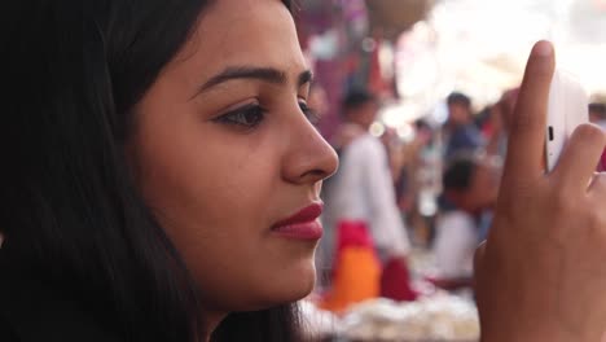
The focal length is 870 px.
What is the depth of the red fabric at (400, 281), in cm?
468.4
